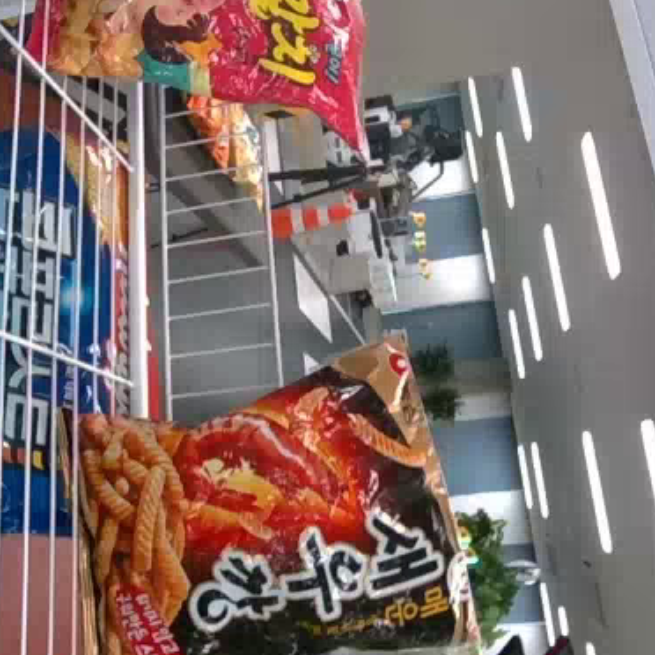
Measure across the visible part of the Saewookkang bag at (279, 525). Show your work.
Physical span ~ 19.2 cm
Edges: (94, 572), (443, 485)
Apparent span = sqrt((443 - 94)**2 + (572 - 485)**2) = 360 px
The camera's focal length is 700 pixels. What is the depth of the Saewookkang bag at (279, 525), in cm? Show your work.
Depth = focal length * physical span / apparent span = 700 * 19.2 / 360 = 37.3 cm
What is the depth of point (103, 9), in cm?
41.4
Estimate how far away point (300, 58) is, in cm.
46.7
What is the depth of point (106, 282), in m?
0.488
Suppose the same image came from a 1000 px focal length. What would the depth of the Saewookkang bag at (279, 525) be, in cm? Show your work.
Depth = focal length * physical span / apparent span = 1000 * 19.2 / 360 = 53.3 cm
